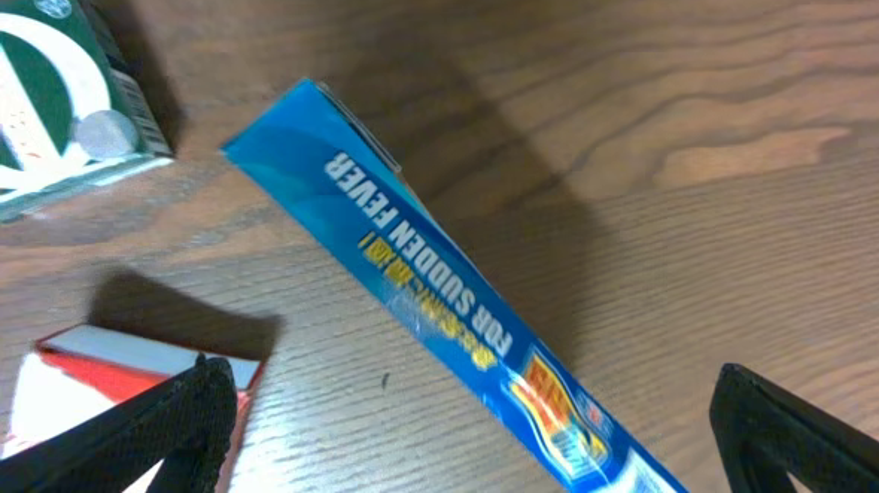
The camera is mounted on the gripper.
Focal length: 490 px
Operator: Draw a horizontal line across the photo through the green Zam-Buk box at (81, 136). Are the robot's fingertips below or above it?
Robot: below
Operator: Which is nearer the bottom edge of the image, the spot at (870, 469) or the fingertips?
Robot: the spot at (870, 469)
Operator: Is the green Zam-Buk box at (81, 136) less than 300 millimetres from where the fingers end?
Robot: yes
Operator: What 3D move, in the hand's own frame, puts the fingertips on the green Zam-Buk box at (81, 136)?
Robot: left by 134 millimetres, up by 30 millimetres, forward by 88 millimetres
